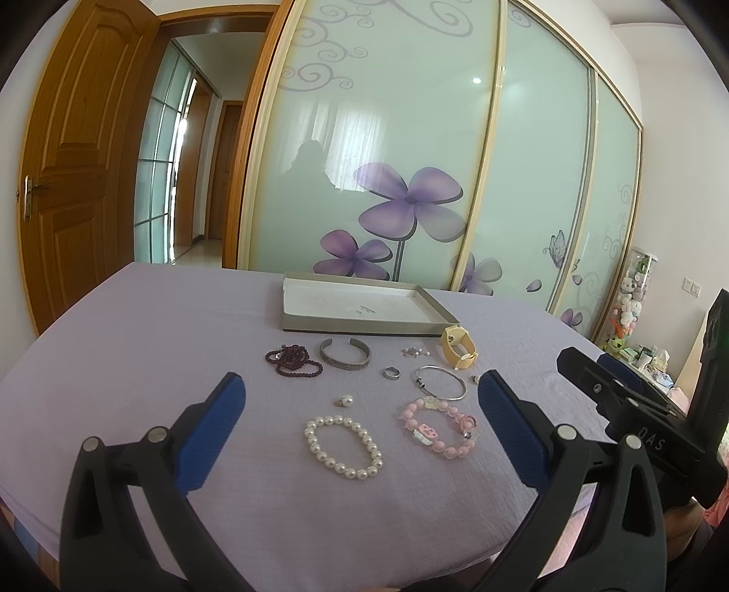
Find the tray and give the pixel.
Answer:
(291, 314)

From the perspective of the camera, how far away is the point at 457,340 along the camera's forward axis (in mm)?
439

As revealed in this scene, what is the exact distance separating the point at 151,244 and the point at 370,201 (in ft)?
7.01

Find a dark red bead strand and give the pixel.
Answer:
(294, 360)

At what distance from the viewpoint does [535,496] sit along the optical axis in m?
0.18

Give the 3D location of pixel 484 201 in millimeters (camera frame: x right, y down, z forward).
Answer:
(499, -394, 1032)

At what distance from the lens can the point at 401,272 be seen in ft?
3.45

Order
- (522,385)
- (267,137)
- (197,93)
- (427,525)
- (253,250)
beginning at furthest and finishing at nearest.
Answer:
(197,93)
(253,250)
(267,137)
(522,385)
(427,525)

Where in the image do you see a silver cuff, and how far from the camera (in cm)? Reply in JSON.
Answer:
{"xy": [344, 355], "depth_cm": 36.5}

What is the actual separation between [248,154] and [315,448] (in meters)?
0.84

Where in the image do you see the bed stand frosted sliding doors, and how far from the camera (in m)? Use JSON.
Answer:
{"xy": [387, 137], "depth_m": 0.831}

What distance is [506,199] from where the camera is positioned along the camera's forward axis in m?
1.06

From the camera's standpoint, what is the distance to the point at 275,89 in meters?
0.67

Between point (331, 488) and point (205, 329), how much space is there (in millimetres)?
274

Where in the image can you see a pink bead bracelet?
(439, 426)

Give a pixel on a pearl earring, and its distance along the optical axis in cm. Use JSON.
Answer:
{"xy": [344, 401], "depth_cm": 27.4}

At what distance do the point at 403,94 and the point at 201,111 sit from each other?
322.1cm

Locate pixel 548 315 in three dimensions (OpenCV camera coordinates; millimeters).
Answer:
(562, 55, 714)

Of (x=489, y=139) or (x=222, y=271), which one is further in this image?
(x=489, y=139)

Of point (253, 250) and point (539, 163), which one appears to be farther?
point (539, 163)

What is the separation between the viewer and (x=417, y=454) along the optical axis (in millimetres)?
228

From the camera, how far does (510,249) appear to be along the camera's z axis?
46.21 inches

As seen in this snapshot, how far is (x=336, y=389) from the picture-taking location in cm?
29.9
